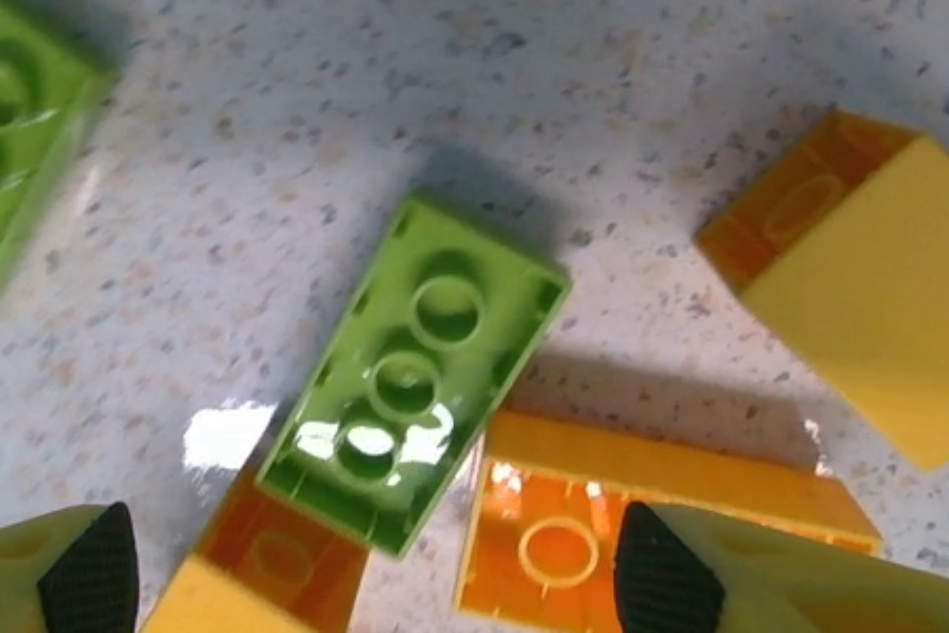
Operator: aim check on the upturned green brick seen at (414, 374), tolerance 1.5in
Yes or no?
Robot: yes
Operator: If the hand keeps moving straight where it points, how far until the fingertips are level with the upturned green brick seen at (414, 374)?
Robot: ~0.055m
